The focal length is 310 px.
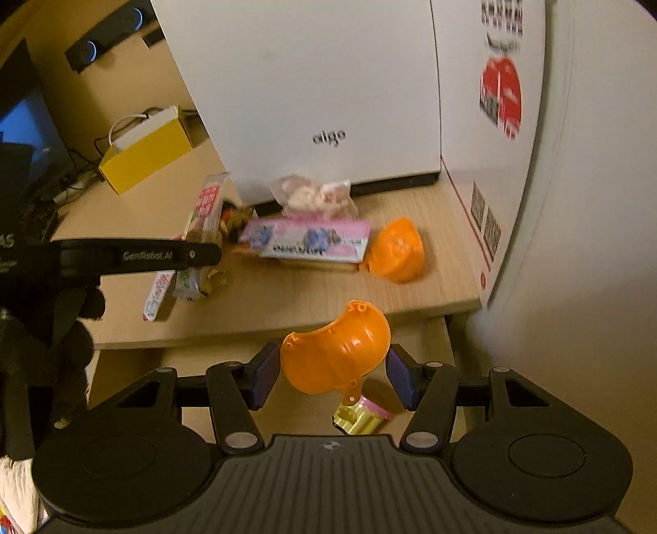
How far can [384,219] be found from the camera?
28.8cm

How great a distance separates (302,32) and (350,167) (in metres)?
0.132

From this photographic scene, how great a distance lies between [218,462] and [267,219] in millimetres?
269

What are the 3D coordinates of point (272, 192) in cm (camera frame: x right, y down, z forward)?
(-5.9, -7.8, 28.2)

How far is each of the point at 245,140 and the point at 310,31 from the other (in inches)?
4.27

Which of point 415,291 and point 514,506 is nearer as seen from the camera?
point 514,506

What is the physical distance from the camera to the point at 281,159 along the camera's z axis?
0.843ft

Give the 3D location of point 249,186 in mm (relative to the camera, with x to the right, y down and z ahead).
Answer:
(-81, -83, 276)

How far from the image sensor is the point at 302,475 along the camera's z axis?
0.150ft

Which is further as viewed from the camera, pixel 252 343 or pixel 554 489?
pixel 252 343

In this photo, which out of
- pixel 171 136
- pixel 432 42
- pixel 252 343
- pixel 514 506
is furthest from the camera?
pixel 171 136

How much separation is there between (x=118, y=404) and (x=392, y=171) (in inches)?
10.70

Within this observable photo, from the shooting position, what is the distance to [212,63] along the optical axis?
17.6 cm

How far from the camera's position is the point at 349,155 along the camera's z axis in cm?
25.8

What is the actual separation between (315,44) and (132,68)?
58.8 cm

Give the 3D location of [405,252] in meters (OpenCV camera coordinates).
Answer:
(0.053, -0.016, 0.225)

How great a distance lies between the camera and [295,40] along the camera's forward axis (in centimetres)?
17.1

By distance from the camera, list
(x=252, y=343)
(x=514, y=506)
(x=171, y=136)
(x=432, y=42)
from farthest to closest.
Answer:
1. (x=171, y=136)
2. (x=252, y=343)
3. (x=432, y=42)
4. (x=514, y=506)

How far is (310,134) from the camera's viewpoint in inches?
9.39

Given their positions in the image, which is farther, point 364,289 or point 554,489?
point 364,289

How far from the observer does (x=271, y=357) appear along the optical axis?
10.8cm

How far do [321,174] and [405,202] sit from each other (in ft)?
0.286

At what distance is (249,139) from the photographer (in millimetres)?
236
